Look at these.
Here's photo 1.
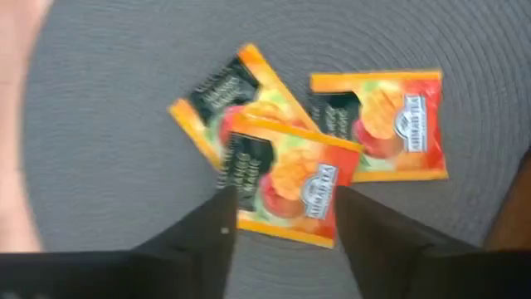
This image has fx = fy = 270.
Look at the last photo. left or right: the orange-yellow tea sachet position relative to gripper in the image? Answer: right
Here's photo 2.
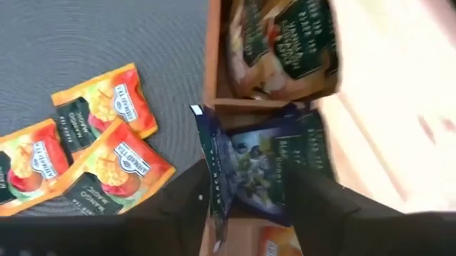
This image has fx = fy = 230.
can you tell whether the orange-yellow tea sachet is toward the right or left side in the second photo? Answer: left
